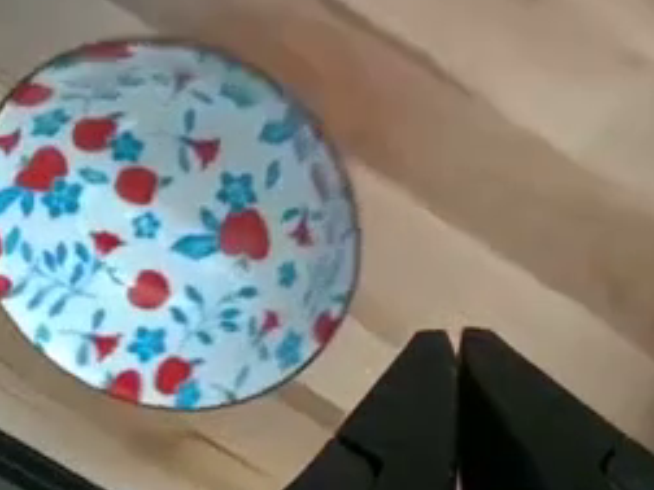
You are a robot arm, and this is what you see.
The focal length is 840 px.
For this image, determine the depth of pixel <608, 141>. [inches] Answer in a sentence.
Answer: Pixel <608, 141> has a depth from the camera of 11.2 inches.
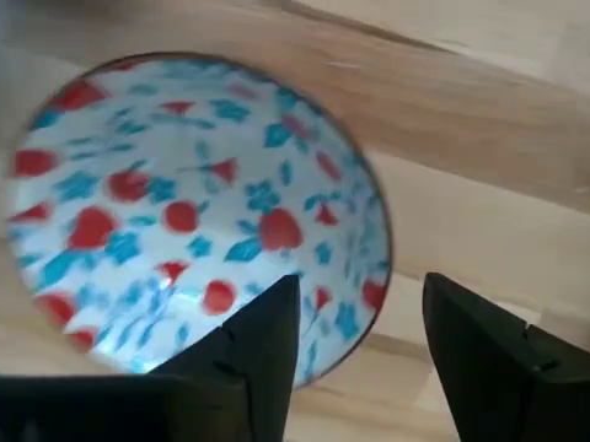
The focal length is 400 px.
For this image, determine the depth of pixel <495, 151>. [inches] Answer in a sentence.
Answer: Pixel <495, 151> has a depth from the camera of 6.4 inches.
